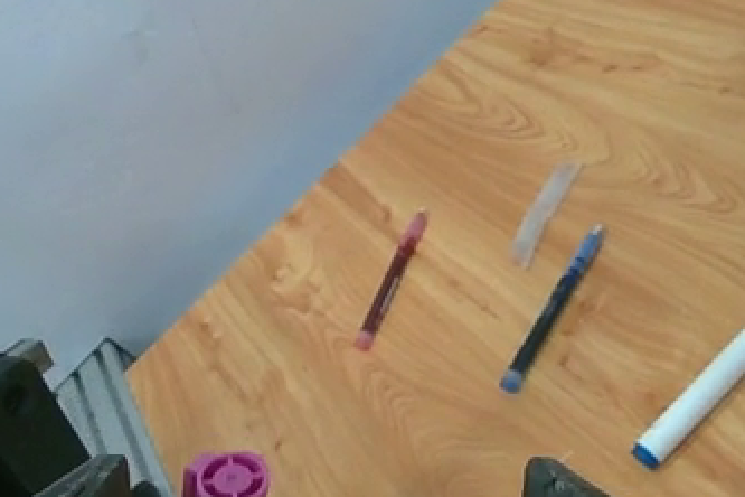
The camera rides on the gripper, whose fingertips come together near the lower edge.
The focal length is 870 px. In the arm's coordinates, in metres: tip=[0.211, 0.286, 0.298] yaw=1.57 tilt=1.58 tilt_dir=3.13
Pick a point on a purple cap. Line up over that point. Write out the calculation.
Purple cap: pixel (227, 486)
Going straight down, the gripper lands at: (293, 474)
Error right in the image ≈ -0.004 m
Error up in the image ≈ -0.009 m
Image right, in the arm's axes = (cos(yaw), sin(yaw)) = (cos(1.57), sin(1.57)) = (0.001, 1.000)
Image up, in the arm's axes = (-sin(yaw), cos(yaw)) = (-1.000, 0.001)
Move = error right × image right + error up × image up = -0.004 × (0.001, 1.000) + (-0.009) × (-1.000, 0.001) = (0.009, -0.004) m
Goal = tip + move = (0.211, 0.286) + (0.009, -0.004) = (0.220, 0.282) m
Distance to move = √(0.009² + (-0.004)²) = 0.010 m
Lined up before the move (within 0.02 m)? 0.010 < 0.02, so yes
